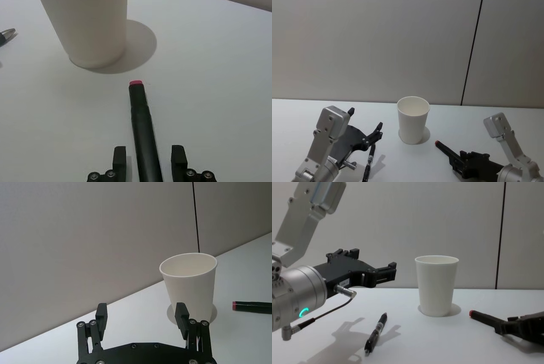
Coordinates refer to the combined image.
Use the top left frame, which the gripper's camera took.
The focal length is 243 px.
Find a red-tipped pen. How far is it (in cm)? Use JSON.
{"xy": [144, 141], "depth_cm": 18.0}
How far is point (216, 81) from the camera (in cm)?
23.0
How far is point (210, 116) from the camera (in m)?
0.21
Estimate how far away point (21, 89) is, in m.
0.23
